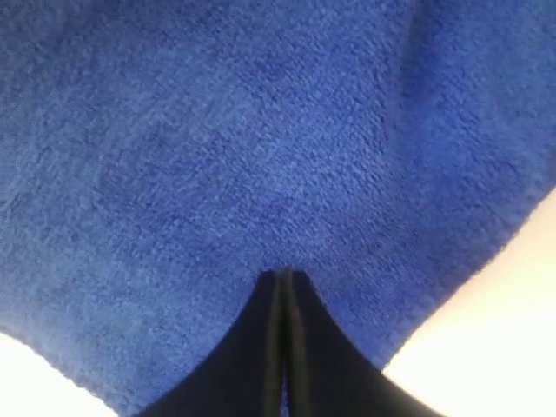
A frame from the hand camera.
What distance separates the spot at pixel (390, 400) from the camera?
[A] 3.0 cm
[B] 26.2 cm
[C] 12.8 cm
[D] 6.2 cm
D
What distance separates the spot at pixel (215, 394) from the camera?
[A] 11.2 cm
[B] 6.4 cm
B
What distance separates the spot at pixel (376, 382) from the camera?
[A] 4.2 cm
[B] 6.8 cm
B
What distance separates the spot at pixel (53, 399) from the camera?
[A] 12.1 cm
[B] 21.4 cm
A
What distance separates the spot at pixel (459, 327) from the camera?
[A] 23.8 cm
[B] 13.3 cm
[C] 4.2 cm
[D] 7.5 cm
B
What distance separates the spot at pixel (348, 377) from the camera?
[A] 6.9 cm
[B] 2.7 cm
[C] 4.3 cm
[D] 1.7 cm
A
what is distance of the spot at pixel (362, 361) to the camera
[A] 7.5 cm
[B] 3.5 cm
A
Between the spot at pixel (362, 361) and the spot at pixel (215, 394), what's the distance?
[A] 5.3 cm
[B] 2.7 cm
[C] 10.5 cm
B
